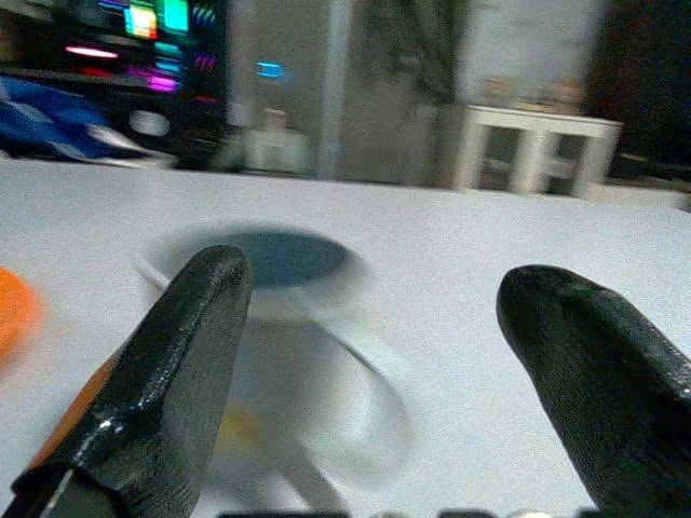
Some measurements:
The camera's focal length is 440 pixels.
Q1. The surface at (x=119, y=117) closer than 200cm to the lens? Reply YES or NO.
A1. YES

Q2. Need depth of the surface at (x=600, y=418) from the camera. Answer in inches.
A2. 2.8in

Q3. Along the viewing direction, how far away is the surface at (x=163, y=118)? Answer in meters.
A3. 0.952m

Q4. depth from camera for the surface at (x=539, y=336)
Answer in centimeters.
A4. 8.5cm

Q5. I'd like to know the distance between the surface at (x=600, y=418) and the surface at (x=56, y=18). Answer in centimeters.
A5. 135.3cm

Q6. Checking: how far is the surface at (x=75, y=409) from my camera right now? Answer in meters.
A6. 0.062m

